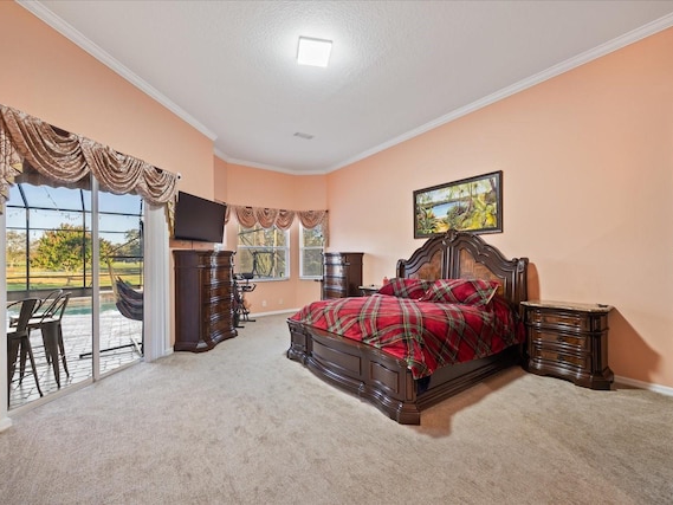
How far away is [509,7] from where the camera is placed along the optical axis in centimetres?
241

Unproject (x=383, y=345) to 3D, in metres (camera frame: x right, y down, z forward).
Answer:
(0.37, 0.73, 2.46)

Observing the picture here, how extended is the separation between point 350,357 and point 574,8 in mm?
3349

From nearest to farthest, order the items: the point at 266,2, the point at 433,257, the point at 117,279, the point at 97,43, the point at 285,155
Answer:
the point at 266,2, the point at 97,43, the point at 117,279, the point at 433,257, the point at 285,155

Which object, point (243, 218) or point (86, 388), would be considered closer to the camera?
point (86, 388)

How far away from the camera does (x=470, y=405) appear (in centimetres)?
247

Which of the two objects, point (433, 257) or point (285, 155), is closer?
point (433, 257)

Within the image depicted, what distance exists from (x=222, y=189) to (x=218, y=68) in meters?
2.85

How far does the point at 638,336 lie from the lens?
274 centimetres

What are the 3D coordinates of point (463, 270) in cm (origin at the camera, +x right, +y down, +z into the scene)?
(163, 23, 401)

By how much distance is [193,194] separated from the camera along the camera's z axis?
4371 millimetres

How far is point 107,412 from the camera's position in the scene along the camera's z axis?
244 cm

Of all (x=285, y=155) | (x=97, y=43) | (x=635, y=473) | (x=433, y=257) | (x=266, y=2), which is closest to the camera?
(x=635, y=473)

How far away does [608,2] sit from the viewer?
7.84 feet

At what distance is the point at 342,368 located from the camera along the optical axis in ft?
9.39

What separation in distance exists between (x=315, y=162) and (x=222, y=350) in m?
3.94

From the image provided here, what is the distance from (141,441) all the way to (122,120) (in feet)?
9.86

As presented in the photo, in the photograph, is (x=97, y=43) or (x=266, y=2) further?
(x=97, y=43)

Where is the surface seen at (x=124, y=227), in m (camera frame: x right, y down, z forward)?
(-2.34, -0.27, 3.50)

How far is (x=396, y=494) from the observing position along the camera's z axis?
1553 mm

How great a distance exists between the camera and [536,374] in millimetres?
3051

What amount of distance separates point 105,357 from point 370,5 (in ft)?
14.0

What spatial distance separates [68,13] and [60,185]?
1367 millimetres
